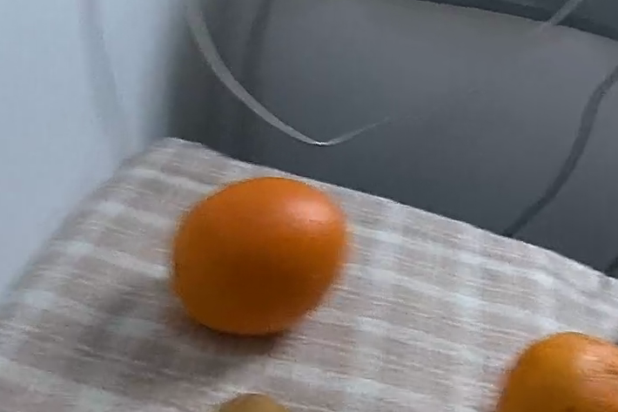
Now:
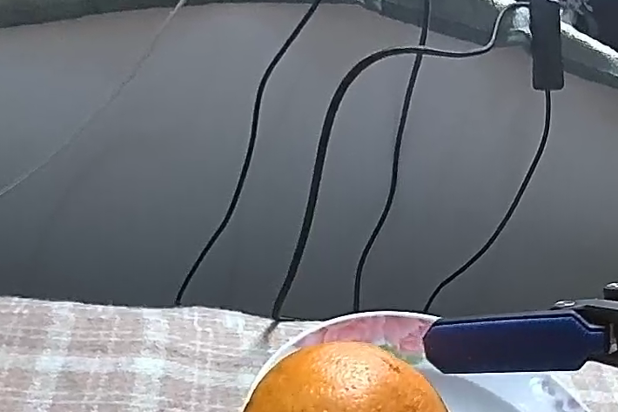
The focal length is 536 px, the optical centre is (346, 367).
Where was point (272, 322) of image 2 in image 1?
[603, 275]
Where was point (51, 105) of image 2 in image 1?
[419, 69]
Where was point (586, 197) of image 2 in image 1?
out of view
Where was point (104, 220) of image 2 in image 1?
[438, 173]
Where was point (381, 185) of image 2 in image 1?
out of view
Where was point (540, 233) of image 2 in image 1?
out of view
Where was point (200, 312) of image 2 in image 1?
[556, 255]
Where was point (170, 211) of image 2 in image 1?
[495, 178]
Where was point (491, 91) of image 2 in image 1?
out of view
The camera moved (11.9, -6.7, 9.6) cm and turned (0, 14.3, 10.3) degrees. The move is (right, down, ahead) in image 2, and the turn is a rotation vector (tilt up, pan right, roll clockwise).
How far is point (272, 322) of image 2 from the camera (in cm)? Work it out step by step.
In image 1: (603, 275)
Lens distortion: too large to triangulate
Depth ≈ 28.6 cm
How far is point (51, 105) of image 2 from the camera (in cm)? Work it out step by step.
In image 1: (419, 69)
Lens distortion: too large to triangulate
Depth ≈ 29.3 cm
